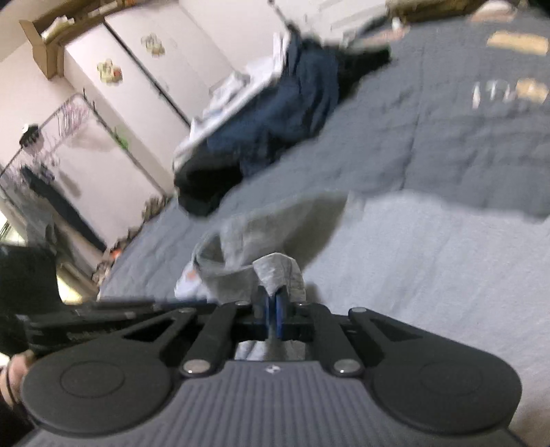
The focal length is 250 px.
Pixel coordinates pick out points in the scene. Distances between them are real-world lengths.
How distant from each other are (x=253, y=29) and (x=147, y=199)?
1.719 m

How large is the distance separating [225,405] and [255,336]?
0.055 m

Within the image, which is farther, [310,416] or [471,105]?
[471,105]

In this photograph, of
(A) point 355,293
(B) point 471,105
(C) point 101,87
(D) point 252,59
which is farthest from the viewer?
(D) point 252,59

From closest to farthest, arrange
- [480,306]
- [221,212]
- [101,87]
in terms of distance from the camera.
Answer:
[480,306] < [221,212] < [101,87]

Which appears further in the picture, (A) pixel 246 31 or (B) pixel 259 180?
(A) pixel 246 31

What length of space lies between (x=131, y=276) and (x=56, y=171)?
1924 mm

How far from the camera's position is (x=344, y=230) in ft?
0.673

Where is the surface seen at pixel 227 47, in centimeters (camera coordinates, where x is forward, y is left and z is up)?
(187.5, 41.3, 167.4)

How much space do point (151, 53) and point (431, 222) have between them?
7.378 feet

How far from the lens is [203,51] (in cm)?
183.9

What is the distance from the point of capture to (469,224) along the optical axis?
0.140 m

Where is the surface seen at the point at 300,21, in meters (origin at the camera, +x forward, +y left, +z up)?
(1.378, -0.207, 1.504)

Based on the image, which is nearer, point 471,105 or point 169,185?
point 471,105

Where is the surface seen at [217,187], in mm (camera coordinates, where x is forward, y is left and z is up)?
(427, 94, 75)

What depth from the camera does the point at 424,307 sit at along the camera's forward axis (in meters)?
0.125

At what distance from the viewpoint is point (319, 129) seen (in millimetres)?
409

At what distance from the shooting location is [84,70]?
1214 mm

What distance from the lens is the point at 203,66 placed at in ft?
6.124

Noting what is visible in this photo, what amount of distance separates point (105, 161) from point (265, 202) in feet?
6.944

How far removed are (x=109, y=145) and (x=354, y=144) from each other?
2.207 metres

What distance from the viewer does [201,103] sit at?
6.260 feet

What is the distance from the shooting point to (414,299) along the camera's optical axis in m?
0.133
